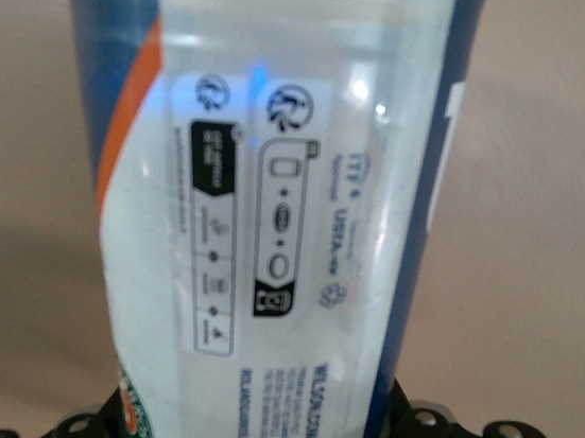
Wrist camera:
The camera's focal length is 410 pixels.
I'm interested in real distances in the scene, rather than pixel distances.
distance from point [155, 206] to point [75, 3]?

about 7.0 cm

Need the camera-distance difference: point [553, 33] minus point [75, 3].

about 5.3 cm

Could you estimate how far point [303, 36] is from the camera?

about 6.8 cm

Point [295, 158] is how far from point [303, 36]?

about 2.0 cm

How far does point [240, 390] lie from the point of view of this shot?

about 8.6 cm

